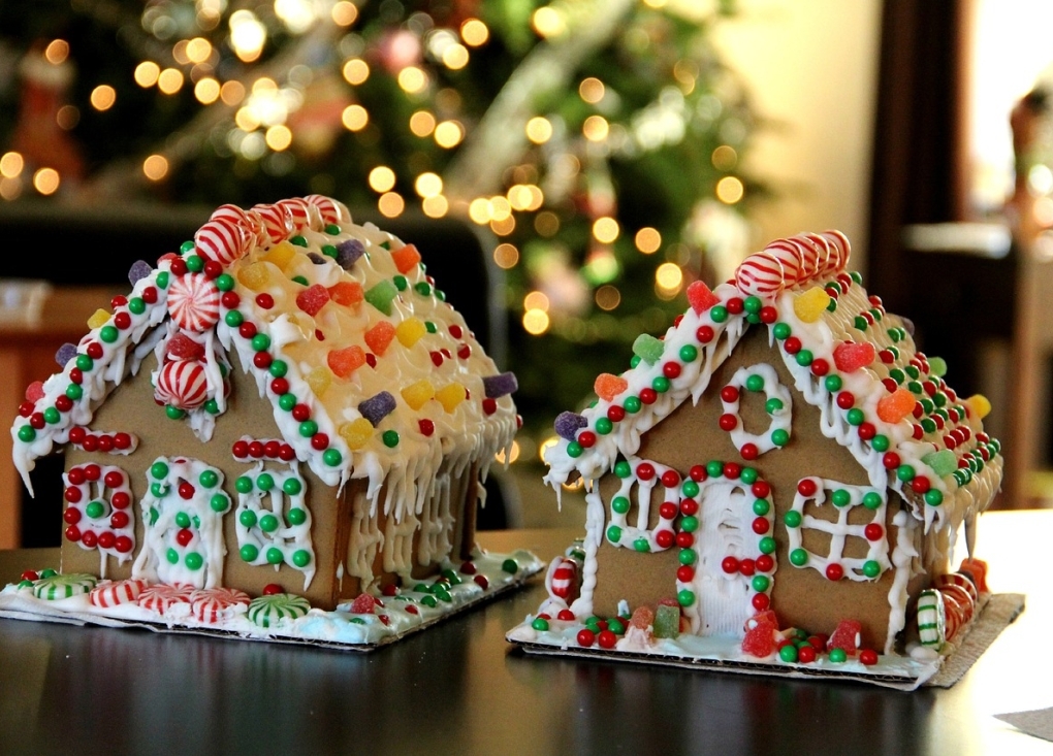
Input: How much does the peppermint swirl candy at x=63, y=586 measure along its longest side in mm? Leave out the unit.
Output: 25
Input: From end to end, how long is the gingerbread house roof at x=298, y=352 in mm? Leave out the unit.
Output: 170
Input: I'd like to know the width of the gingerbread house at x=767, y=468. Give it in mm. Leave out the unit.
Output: 145
